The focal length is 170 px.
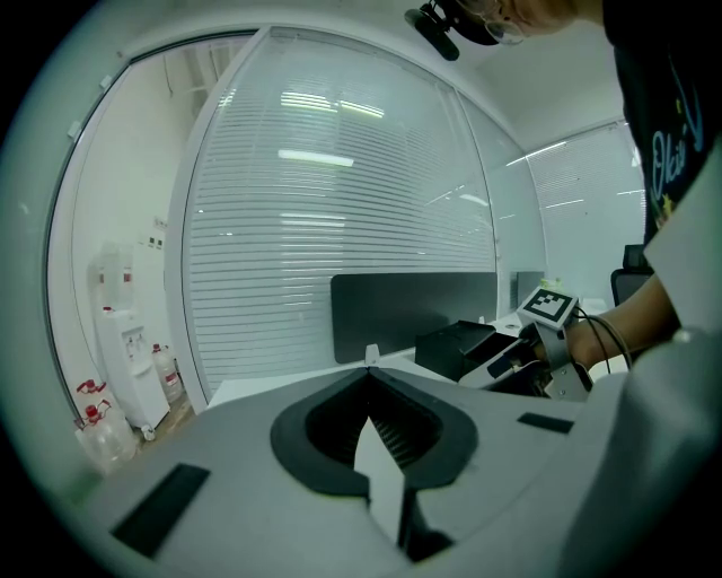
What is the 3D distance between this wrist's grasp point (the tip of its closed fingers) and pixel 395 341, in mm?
406

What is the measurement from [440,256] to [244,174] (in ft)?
2.22

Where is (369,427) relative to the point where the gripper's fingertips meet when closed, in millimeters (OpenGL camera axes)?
(1, -182, -124)

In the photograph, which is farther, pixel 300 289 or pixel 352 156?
pixel 352 156

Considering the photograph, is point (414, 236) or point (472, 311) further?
point (472, 311)

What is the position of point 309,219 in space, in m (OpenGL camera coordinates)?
(-0.142, 0.173, -0.420)

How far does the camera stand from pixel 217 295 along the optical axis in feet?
1.10

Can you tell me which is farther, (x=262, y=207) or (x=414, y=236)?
(x=414, y=236)

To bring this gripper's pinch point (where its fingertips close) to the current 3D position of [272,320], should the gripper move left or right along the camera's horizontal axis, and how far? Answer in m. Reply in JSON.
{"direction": "left", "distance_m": 0.234}

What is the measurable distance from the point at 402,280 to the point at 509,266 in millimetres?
848

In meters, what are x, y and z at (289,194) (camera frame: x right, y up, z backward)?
(-0.195, 0.239, -0.397)

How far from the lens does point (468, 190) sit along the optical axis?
26.87 inches

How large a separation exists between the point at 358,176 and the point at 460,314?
0.61 meters

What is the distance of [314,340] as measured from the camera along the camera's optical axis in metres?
0.43

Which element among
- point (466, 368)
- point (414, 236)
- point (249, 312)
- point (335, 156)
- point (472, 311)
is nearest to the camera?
point (466, 368)

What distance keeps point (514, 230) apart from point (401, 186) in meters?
0.96

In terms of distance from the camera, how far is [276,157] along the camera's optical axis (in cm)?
37.6

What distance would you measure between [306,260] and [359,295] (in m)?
0.16

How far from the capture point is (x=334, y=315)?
41.6cm

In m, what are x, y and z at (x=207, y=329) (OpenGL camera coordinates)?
(-0.384, -0.108, -0.324)

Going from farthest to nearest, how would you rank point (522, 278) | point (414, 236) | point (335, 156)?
point (522, 278)
point (414, 236)
point (335, 156)

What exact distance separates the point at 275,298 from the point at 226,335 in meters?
0.16

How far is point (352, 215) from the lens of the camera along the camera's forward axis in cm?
46.5

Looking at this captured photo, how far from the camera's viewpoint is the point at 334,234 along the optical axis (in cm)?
44.7

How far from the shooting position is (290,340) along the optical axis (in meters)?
0.41

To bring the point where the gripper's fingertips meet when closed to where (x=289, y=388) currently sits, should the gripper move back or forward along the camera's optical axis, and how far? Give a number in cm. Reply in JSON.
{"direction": "back", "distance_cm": 3.3}

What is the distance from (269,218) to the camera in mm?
380
